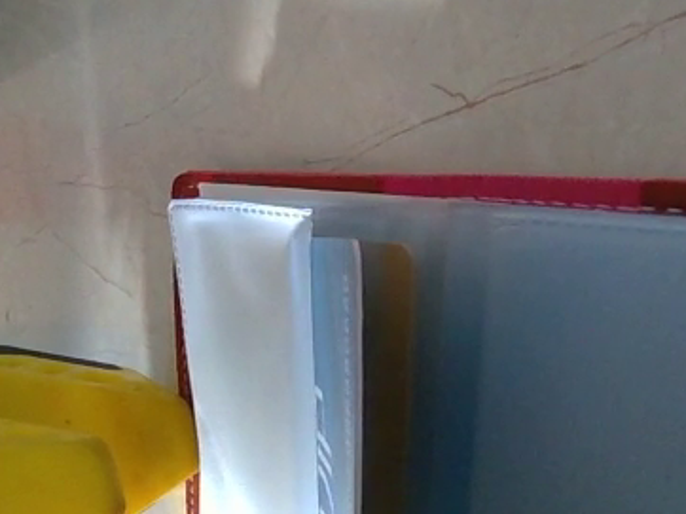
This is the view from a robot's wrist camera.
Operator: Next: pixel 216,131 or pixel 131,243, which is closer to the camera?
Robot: pixel 216,131
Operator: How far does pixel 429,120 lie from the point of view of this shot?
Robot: 11.4 cm
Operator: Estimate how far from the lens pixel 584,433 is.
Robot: 8.7 cm
